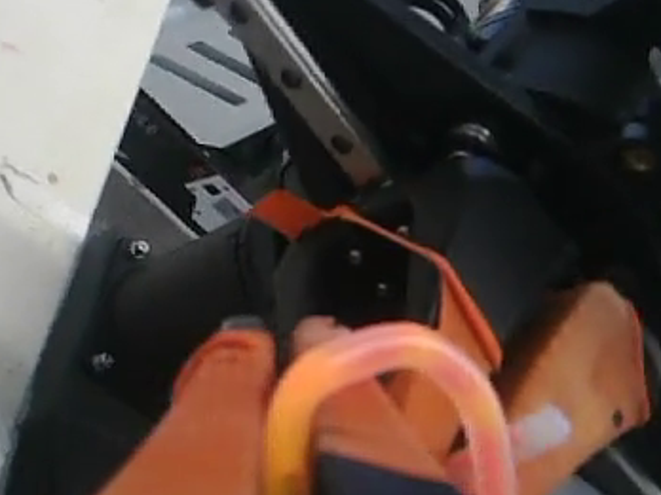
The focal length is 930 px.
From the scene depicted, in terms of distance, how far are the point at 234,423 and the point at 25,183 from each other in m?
0.397

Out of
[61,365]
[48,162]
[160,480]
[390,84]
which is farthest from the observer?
[48,162]

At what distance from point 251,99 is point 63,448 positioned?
1067mm

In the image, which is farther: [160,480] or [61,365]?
[61,365]

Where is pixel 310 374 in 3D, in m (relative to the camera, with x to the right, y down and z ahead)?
(-0.002, 0.013, 0.098)

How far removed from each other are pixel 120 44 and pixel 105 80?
3.9cm

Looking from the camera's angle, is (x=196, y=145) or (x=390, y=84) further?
(x=196, y=145)

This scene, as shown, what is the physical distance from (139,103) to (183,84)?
8.9 centimetres

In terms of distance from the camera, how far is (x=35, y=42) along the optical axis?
1.651 ft

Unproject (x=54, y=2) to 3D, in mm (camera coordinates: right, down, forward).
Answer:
(-163, -144, 532)

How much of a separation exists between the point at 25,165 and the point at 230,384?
1.299 ft

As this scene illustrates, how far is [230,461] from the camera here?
3.31 inches

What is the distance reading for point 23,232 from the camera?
446 mm

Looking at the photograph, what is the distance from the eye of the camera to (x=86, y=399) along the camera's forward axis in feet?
1.342

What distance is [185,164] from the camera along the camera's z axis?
1549mm

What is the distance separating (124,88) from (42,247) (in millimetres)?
139

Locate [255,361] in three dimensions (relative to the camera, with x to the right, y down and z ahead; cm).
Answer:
(-0.8, 1.2, 10.3)

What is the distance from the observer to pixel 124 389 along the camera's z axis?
1.387 ft

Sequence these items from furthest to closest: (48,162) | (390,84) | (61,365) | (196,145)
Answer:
(196,145)
(48,162)
(61,365)
(390,84)

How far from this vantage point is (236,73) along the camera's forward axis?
4.520 feet

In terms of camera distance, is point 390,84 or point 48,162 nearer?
point 390,84

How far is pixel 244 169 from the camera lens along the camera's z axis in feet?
5.173

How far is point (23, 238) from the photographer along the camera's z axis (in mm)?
445
